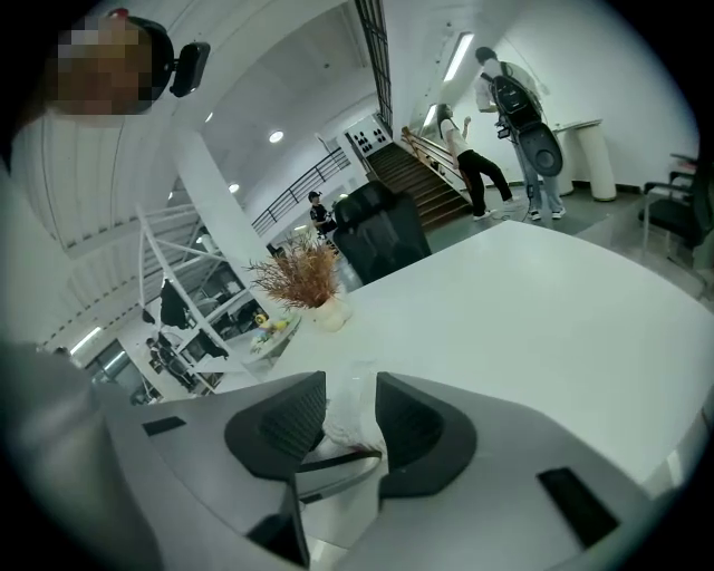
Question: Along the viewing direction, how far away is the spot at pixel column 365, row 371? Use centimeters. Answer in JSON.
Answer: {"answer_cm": 26.8}

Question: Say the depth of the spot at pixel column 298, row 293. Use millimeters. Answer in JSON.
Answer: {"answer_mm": 368}

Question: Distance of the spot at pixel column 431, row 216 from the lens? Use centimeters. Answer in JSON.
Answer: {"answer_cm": 240.8}

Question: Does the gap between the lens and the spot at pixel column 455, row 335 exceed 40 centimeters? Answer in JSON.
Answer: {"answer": false}

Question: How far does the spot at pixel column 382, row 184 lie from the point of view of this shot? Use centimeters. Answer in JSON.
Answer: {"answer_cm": 78.2}

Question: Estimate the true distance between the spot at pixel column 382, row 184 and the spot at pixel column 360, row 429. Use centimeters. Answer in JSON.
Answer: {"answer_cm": 94.5}

